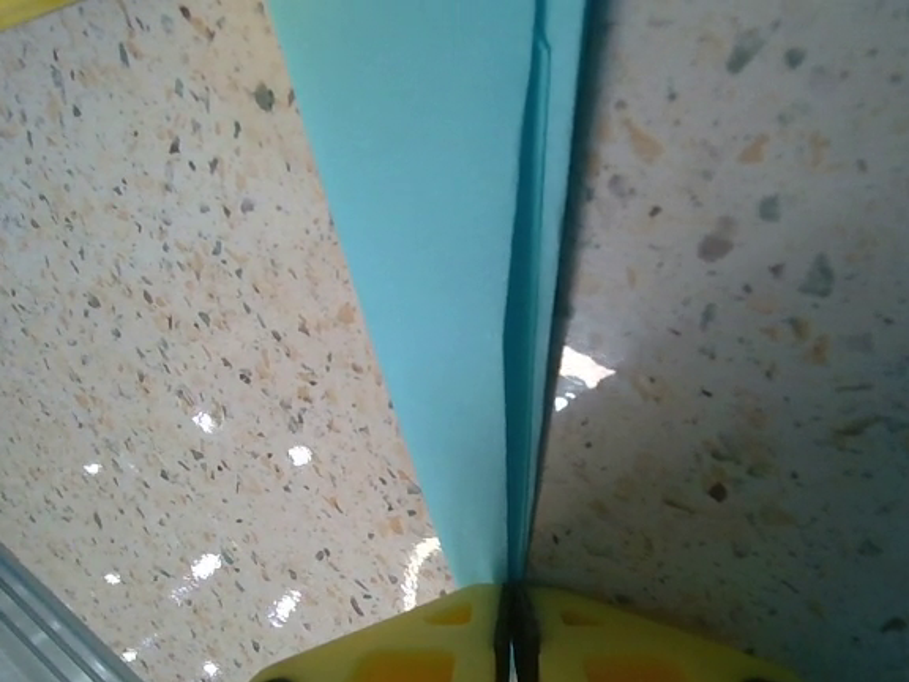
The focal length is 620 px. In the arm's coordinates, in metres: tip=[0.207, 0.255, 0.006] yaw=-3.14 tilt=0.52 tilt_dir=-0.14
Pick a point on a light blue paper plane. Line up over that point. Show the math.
Light blue paper plane: pixel (436, 103)
Spot straight below the gripper: (518, 612)
Gap right in the picture ≈ -0.008 m
Gap up in the picture ≈ 0.070 m
Picture right, in the arm's axes = (cos(yaw), sin(yaw)) = (cos(-3.14), sin(-3.14)) = (-1.000, -0.002)
Picture up, in the arm's axes = (-sin(yaw), cos(yaw)) = (0.002, -1.000)
Move = gap right × picture right + gap up × picture up = -0.008 × (-1.000, -0.002) + 0.070 × (0.002, -1.000) = (0.008, -0.070) m
Target = tip + move = (0.207, 0.255) + (0.008, -0.070) = (0.215, 0.185) m
Length of the move = √(0.008² + (-0.070)²) = 0.070 m
Lined up already (within 0.02 m)? 0.070 ≥ 0.02, so no
